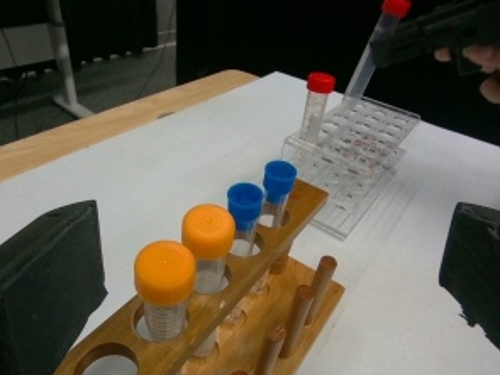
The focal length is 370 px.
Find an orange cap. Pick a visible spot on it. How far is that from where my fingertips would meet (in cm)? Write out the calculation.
Where the fingertips would meet: at (268, 228), depth ≈ 11.4 cm
Orange cap: at (166, 258), depth ≈ 12.6 cm
Forward = object depth - fingertip depth = 12.6 - 11.4 = 1.2 cm
Right of the fingertips ≈ -3.4 cm
Down from the fingertips ≈ 1.1 cm
Straight-line distance = √(forward² + right² + down²) = √(1.2² + (-3.4)² + 1.1²) = 3.8 cm
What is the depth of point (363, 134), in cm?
34.9
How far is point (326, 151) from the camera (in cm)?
31.0
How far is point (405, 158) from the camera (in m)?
0.464
